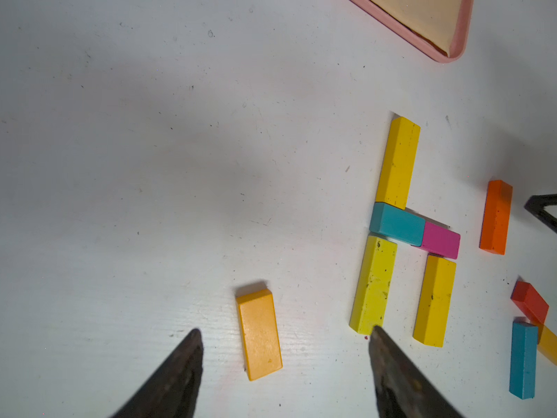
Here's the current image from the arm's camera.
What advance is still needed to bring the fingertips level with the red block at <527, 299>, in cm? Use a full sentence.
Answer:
The gripper's remaining advance to be level with the red block at <527, 299> is 16.4 cm.
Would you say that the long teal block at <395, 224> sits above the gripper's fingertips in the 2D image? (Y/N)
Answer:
Y.
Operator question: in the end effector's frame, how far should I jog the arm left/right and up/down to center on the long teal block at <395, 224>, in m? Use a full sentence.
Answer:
In the gripper's own frame, pointing the fingers straight at the long teal block at <395, 224> calls for a shift of 0.113 m to the right and 0.035 m down.
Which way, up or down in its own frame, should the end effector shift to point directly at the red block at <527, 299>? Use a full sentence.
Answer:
In the gripper's frame, pointing straight at the red block at <527, 299> requires the gripper to move down.
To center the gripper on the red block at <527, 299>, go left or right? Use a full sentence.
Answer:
To grasp the red block at <527, 299>, the jaws have to slide right.
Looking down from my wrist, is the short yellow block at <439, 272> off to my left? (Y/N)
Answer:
N.
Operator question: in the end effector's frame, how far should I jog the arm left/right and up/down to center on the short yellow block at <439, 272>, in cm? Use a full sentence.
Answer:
Aligning the claw with the short yellow block at <439, 272> in the gripper's frame takes 17.3 cm to the right and 9.1 cm down.
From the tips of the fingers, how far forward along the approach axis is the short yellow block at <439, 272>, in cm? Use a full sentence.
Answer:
The forward distance from the fingertips along the tool axis to the short yellow block at <439, 272> is 13.8 cm.
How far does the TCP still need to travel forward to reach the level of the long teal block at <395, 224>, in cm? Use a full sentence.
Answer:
In the gripper's forward direction, the gap from the tips to the long teal block at <395, 224> measures 14.2 cm.
